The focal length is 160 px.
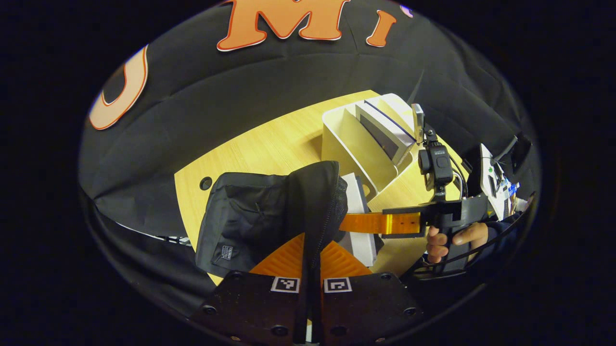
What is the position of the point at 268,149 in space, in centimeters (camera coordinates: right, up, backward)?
(-13.5, 10.6, -51.4)

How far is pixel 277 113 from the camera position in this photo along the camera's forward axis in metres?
0.556

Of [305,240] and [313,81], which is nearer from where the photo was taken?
[305,240]

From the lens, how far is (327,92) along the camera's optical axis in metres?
0.563

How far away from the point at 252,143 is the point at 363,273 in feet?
1.797

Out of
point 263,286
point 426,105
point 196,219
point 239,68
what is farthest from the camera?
point 426,105

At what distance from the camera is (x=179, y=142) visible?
367mm

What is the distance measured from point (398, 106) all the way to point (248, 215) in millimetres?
587

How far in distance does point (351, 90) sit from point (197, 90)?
665 mm

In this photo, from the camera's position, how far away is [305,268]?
0.084m

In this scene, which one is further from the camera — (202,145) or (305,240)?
(202,145)

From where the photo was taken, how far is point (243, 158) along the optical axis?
497 millimetres

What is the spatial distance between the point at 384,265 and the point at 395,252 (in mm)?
57

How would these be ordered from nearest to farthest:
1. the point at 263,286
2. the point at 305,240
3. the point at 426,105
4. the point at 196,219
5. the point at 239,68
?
the point at 263,286
the point at 305,240
the point at 239,68
the point at 196,219
the point at 426,105

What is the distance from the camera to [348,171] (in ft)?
1.198

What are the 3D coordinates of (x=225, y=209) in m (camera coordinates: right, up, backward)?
(-0.198, -0.091, -0.328)

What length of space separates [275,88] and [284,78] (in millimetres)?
51

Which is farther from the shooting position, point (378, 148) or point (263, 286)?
point (378, 148)

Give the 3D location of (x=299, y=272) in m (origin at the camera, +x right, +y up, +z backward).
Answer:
(-0.005, -0.070, -0.080)

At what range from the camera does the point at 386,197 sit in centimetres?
43.3

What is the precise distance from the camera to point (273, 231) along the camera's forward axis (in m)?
0.325

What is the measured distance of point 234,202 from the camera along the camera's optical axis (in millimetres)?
344

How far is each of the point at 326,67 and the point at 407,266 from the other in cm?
79.5
